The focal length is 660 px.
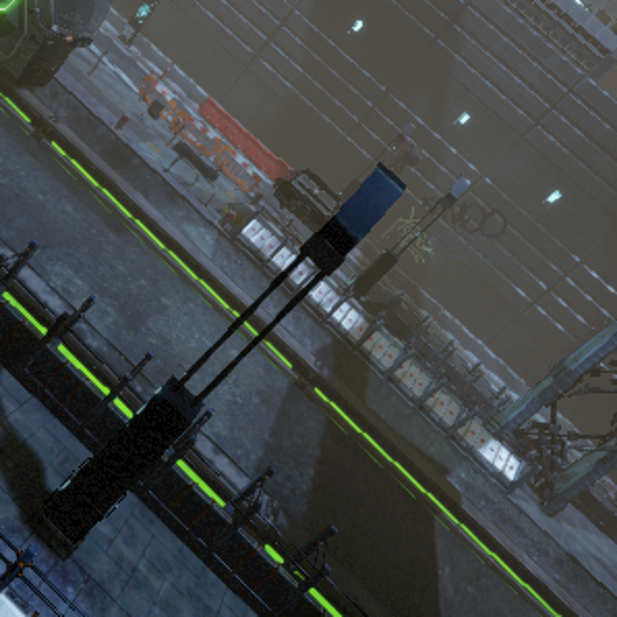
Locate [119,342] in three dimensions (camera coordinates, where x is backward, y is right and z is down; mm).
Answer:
(-13580, -4016, 674)

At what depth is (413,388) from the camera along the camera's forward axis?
20.5 m

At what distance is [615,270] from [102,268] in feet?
84.9

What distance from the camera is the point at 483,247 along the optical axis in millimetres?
33161

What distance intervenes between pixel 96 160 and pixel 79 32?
143 inches

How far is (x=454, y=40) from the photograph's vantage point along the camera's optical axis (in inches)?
1195

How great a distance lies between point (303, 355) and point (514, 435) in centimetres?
824

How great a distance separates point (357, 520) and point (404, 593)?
164 centimetres

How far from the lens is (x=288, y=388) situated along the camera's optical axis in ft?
58.9

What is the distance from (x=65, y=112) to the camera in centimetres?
1866

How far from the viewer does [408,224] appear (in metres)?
33.5

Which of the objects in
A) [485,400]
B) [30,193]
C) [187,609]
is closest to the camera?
[187,609]

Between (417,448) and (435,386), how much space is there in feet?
6.06

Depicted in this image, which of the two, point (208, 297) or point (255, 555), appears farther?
point (208, 297)

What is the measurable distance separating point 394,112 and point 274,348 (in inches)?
695

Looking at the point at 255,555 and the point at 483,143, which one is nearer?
the point at 255,555

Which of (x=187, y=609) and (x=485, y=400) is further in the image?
(x=485, y=400)

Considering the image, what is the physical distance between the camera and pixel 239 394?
51.8ft

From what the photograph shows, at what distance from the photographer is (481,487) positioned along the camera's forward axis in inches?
813

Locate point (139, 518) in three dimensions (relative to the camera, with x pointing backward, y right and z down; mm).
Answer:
(-9138, -2347, 2796)

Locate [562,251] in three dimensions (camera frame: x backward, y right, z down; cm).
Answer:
(-3277, 1150, -289)

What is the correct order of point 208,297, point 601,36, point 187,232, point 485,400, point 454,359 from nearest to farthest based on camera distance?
point 208,297 → point 187,232 → point 485,400 → point 454,359 → point 601,36

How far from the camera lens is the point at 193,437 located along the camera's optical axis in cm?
899
